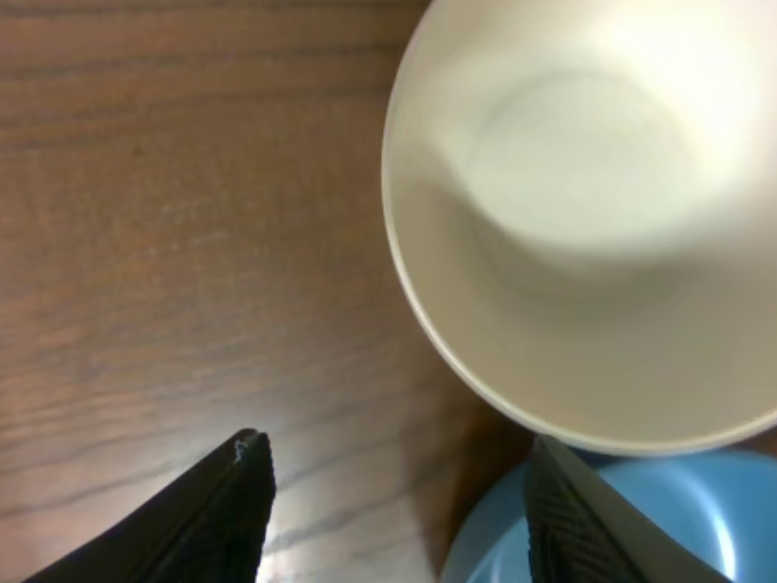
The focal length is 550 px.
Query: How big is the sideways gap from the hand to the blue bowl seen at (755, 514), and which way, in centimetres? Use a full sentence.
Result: The arm's lateral step to align the jaws with the blue bowl seen at (755, 514) is 14.6 centimetres to the right.
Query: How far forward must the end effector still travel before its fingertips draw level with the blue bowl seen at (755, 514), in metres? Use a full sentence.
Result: Measured along the approach axis, the fingertips are short of the blue bowl seen at (755, 514) by 0.089 metres.
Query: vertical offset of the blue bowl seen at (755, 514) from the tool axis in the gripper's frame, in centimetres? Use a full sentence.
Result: The gripper's vertical error to the blue bowl seen at (755, 514), expressed in its own frame, is 10.7 centimetres down.
